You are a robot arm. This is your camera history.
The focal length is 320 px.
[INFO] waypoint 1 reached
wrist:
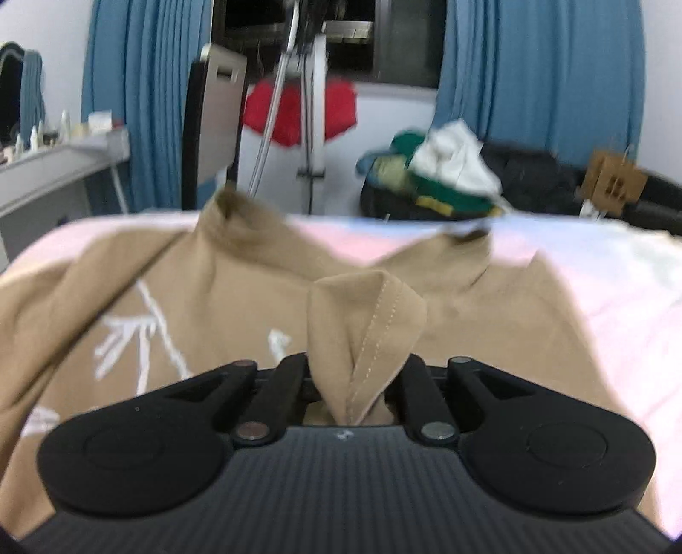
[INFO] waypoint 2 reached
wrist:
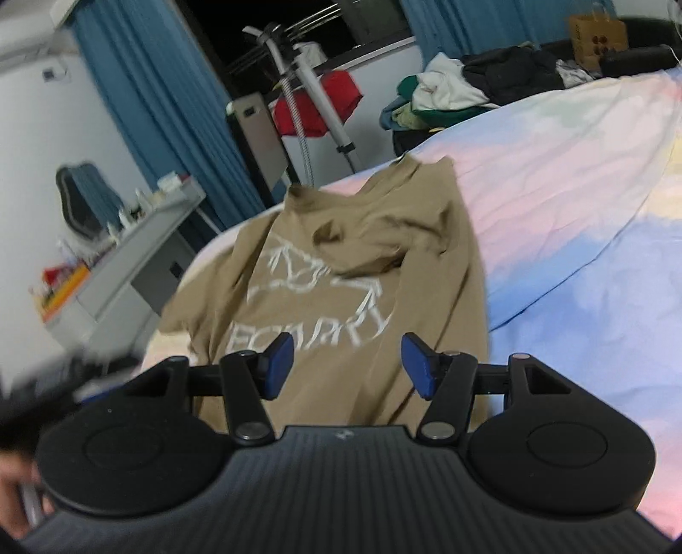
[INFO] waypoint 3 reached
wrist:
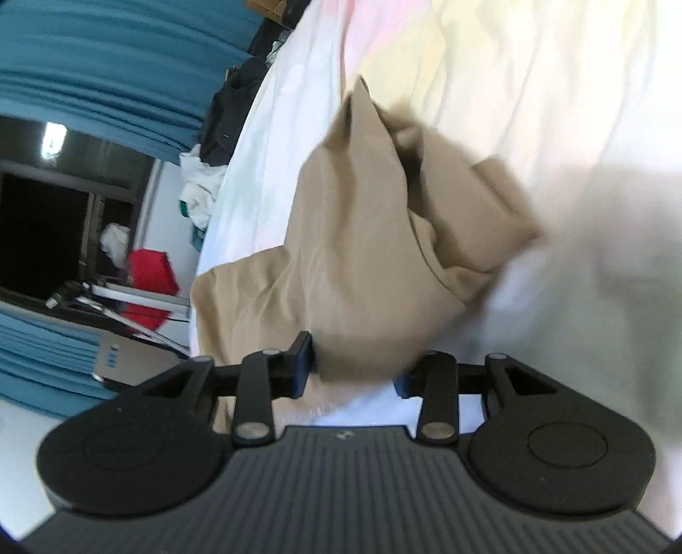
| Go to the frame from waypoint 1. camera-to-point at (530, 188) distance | 3.0ft. |
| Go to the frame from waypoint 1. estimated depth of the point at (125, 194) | 4.7ft. |
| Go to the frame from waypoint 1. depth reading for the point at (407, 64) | 4.4ft. |
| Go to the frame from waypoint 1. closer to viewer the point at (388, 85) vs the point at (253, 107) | The point at (253, 107). |
